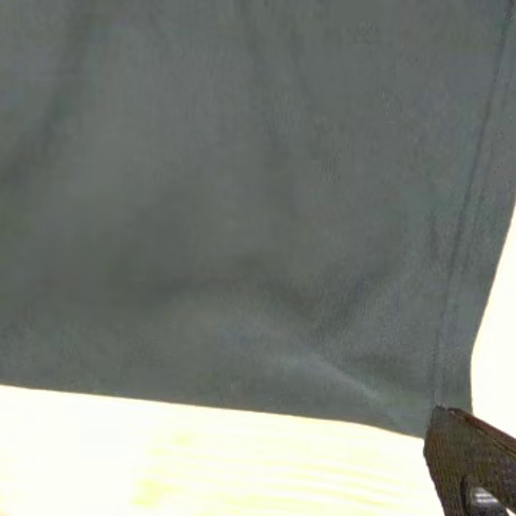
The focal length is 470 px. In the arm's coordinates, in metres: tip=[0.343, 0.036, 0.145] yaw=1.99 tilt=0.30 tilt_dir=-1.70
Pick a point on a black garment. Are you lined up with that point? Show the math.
Black garment: at (139, 199)
Where the gripper would land: (291, 246)
Offset right in the picture ~ -0.085 m
Offset up in the picture ~ 0.019 m
Picture right, in the arm's axes = (cos(yaw), sin(yaw)) = (cos(1.99), sin(1.99)) = (-0.407, 0.913)
Picture up, in the arm's axes = (-sin(yaw), cos(yaw)) = (-0.913, -0.407)
Move = offset right * picture right + offset up * picture up = -0.085 * (-0.407, 0.913) + 0.019 * (-0.913, -0.407) = (0.017, -0.085) m
Target = tip + move = (0.343, 0.036) + (0.017, -0.085) = (0.360, -0.049) m
Length of the move = sqrt(0.017**2 + (-0.085)**2) = 0.087 m
Lined up (within 0.02 m)? 0.087 >= 0.02, so no
